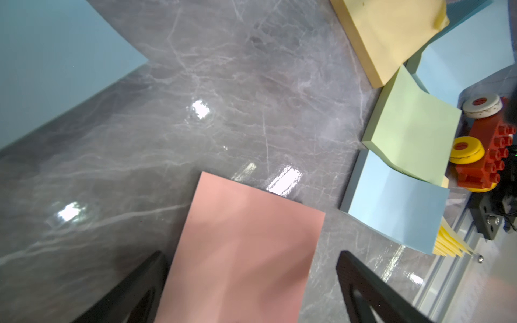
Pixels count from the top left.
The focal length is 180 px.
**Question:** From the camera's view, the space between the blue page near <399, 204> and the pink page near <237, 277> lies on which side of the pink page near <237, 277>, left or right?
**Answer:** Right

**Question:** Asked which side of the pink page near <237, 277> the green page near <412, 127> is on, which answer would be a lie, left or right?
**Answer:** Left

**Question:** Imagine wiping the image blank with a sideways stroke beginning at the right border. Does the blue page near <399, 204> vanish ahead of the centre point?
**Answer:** Yes

